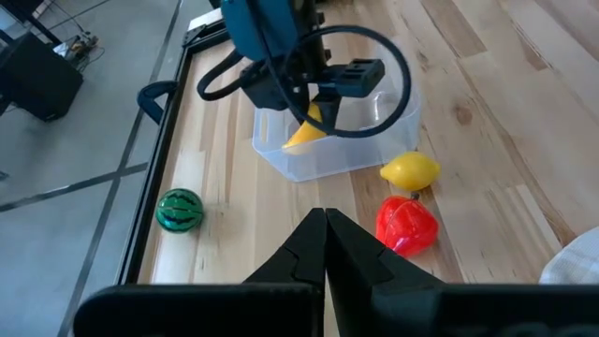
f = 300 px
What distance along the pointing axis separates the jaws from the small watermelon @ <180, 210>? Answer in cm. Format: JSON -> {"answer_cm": 26.2}
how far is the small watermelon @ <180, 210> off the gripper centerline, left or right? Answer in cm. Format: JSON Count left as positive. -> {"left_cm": 17.3}
